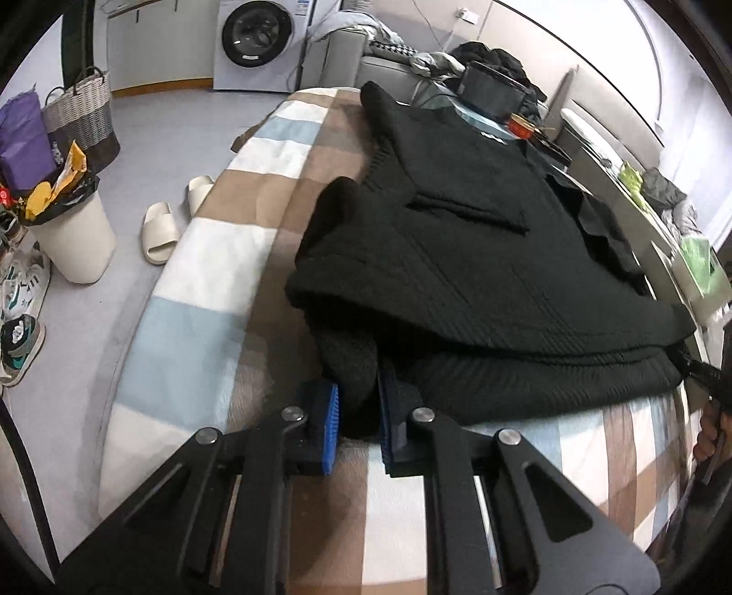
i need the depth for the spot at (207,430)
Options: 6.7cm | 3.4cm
6.7cm
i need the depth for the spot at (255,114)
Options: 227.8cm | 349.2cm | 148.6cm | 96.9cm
148.6cm
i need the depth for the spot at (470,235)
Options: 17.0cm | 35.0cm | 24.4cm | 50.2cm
24.4cm
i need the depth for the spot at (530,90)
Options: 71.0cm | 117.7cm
117.7cm
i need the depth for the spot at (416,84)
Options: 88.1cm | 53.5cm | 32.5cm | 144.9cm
144.9cm
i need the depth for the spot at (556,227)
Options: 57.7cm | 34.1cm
34.1cm
